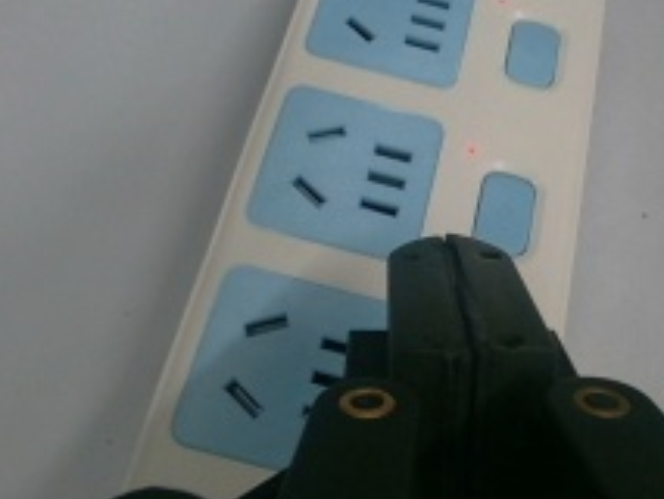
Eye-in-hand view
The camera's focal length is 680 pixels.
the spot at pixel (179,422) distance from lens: 11.8 cm
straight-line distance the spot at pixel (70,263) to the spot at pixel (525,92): 11.0 cm
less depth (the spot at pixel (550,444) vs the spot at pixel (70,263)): the spot at pixel (550,444)
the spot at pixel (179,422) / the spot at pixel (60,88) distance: 10.1 cm
